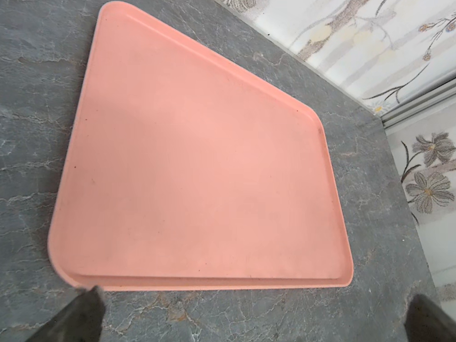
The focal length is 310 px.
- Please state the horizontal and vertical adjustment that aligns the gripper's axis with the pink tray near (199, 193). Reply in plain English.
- Move the gripper 2.1in left and 4.1in down.
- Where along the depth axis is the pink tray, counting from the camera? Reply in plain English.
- 12.3in, roughly.
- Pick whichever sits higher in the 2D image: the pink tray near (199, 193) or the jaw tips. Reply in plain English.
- The pink tray near (199, 193) is higher in the 2D image.
